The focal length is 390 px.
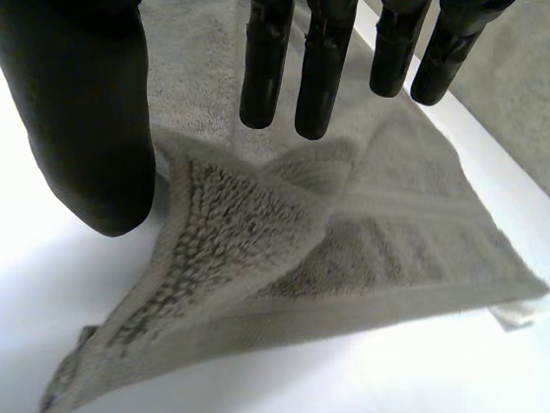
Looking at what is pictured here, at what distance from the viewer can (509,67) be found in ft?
1.993

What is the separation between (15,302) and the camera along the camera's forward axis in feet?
0.461

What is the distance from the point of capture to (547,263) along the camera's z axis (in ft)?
1.347

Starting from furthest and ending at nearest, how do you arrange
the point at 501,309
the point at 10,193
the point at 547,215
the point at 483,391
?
the point at 547,215 > the point at 501,309 > the point at 483,391 > the point at 10,193

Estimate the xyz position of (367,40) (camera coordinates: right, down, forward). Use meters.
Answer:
(0.142, -0.256, 0.599)

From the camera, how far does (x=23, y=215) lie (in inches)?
6.32

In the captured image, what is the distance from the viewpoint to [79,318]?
0.144 m

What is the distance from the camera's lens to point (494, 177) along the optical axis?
50.1cm

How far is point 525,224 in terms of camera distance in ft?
1.484

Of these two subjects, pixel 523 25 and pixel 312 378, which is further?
pixel 523 25

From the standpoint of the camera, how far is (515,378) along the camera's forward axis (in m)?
0.249

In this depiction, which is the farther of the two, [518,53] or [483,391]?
[518,53]

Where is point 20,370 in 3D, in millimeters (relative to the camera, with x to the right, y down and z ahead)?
(-87, 56, 130)

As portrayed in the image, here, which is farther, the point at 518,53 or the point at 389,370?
the point at 518,53

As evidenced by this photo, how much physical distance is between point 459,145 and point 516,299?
0.252 m

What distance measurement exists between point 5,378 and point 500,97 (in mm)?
708

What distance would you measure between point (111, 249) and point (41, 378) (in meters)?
0.054

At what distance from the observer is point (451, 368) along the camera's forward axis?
0.224m

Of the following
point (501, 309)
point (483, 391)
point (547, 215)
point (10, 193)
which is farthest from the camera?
point (547, 215)

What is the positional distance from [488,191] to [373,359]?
1.114 ft

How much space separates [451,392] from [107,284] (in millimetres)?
188

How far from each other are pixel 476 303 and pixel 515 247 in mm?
158

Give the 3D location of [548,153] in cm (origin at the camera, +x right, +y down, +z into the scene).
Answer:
(40.9, -8.0, 58.2)
